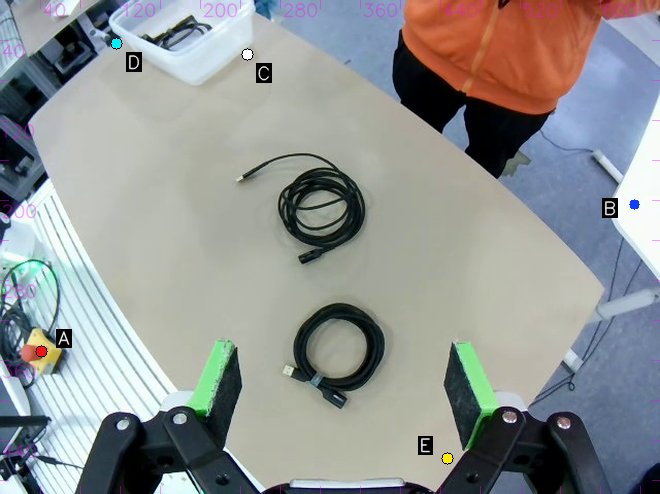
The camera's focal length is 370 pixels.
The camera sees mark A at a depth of 61.2 cm.
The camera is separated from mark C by 69.2 cm.
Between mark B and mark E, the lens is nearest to mark E.
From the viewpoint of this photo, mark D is 74.7 cm away.
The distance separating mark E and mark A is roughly 80.5 cm.
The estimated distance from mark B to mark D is 126.2 cm.
